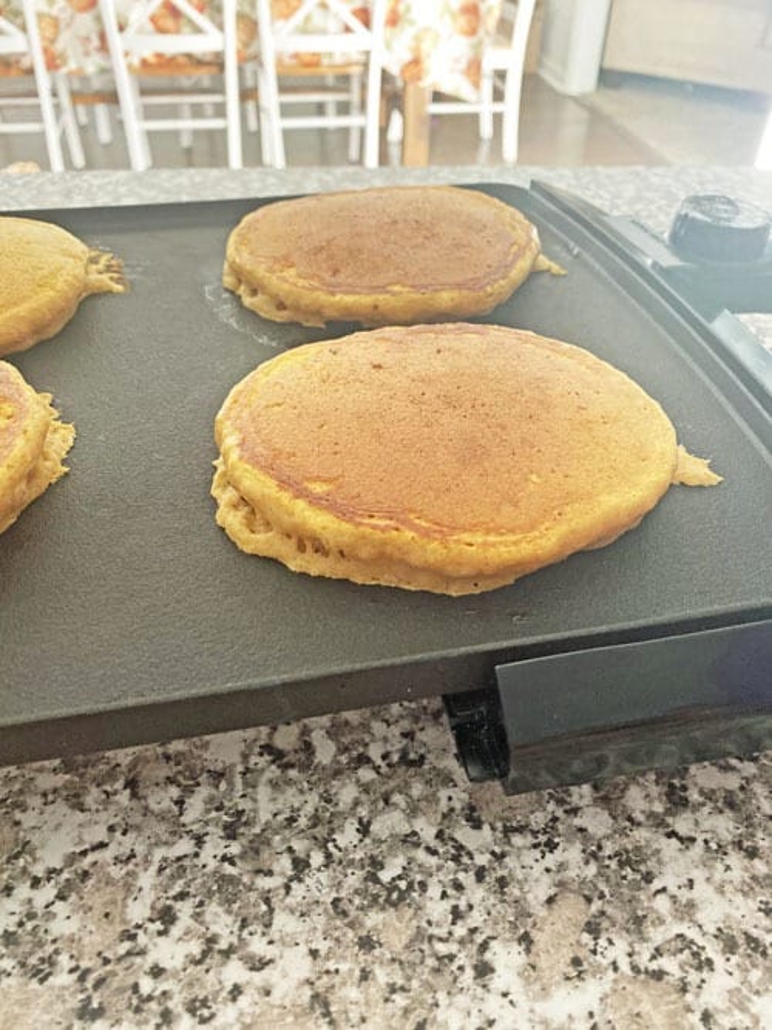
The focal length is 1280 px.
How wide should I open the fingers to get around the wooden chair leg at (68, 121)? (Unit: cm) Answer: A gripper closing on the wooden chair leg at (68, 121) needs an opening of about 4.6 centimetres.
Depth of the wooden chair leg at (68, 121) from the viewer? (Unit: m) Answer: The wooden chair leg at (68, 121) sits 4.166 metres from the camera.
